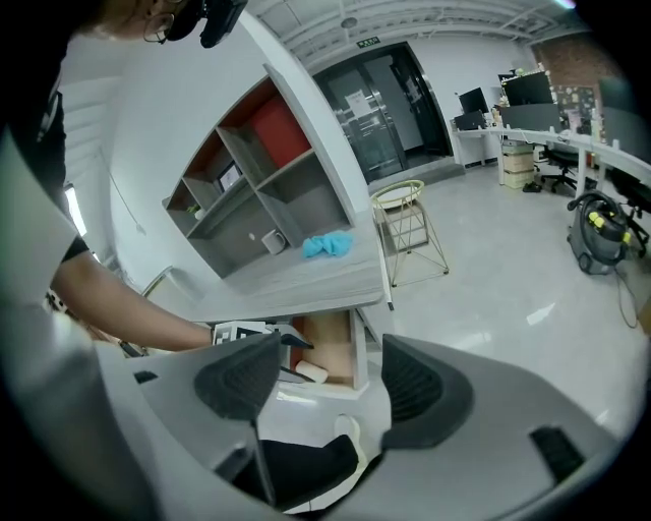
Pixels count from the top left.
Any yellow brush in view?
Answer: No
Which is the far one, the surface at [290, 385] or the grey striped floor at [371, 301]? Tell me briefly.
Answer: This image doesn't seem to have a grey striped floor in it.
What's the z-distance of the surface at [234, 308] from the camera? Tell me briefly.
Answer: It's roughly 18.7 in from the lens.
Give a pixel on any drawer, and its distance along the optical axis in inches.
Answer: [330, 342], 15.6 in
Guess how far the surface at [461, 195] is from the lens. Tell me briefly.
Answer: 62.8 in, roughly.
